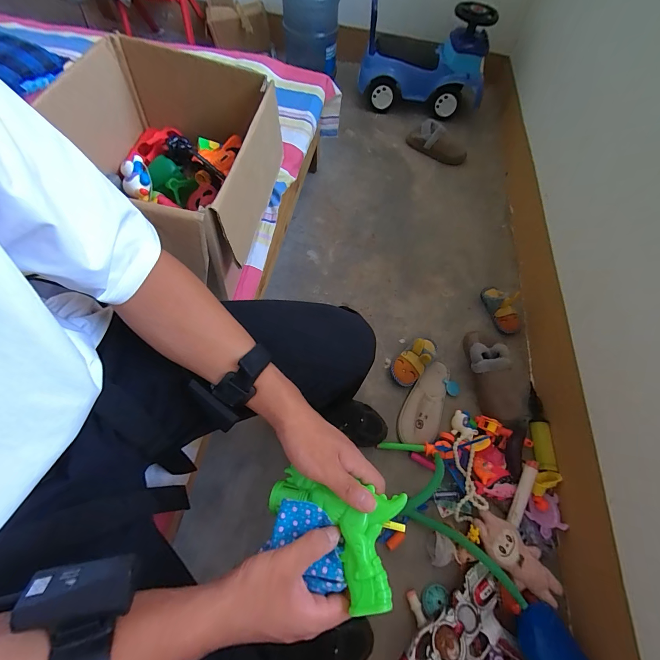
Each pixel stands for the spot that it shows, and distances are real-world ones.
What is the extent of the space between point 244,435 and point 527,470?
70.0 cm

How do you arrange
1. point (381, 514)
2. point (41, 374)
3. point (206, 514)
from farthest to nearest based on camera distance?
point (206, 514) → point (381, 514) → point (41, 374)

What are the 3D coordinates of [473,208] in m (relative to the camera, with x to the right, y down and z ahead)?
(0.561, -0.476, 1.178)

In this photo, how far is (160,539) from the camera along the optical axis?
38.6cm

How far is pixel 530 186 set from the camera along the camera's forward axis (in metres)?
1.278

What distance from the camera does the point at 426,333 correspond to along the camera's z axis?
0.959 meters

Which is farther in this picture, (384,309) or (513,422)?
(384,309)

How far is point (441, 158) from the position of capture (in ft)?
4.282

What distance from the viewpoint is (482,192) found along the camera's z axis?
1.224m

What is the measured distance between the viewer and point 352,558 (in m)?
0.287

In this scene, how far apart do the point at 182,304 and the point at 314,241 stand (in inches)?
32.78

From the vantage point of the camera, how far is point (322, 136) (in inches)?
45.50

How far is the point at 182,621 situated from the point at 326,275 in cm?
90.3

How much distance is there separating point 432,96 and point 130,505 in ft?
5.668

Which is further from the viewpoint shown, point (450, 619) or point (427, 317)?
point (427, 317)

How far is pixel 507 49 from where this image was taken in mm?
1277

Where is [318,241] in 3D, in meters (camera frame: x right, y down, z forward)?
(-0.038, -0.319, 1.099)

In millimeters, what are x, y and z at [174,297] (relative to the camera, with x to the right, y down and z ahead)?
(-156, -34, 316)

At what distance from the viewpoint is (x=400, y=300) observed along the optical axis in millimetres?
1014

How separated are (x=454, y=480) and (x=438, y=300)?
0.532 meters

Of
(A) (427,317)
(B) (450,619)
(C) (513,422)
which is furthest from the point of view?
(A) (427,317)

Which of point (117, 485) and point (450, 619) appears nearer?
point (117, 485)

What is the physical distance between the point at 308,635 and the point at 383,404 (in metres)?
0.659
